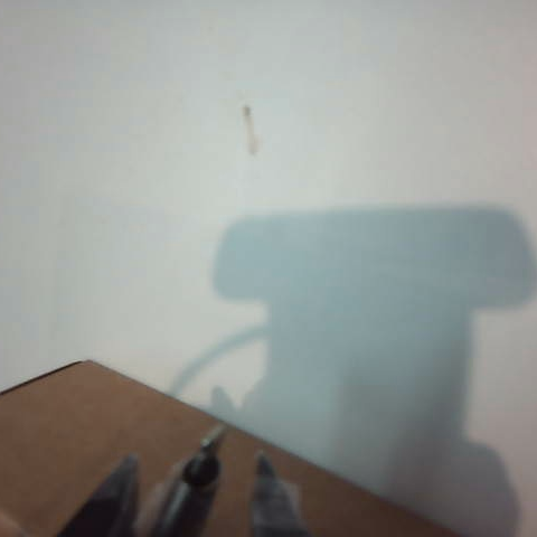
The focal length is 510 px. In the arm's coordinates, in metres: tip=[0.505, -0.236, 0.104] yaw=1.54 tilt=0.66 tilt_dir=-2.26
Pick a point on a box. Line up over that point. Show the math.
Box: pixel (10, 464)
Where the gripper would land: (325, 382)
Error right in the picture ≈ -0.053 m
Error up in the picture ≈ -0.013 m
Picture right, in the arm's axes = (cos(yaw), sin(yaw)) = (cos(1.54), sin(1.54)) = (0.031, 1.000)
Picture up, in the arm's axes = (-sin(yaw), cos(yaw)) = (-1.000, 0.031)
Move = error right · picture right + error up · picture up = -0.053 · (0.031, 1.000) + (-0.013) · (-1.000, 0.031) = (0.011, -0.053) m
Target = tip + move = (0.505, -0.236) + (0.011, -0.053) = (0.516, -0.289) m
Distance to move = √(0.011² + (-0.053)²) = 0.054 m
Lined up before the move (within 0.02 m)? 0.054 ≥ 0.02, so no
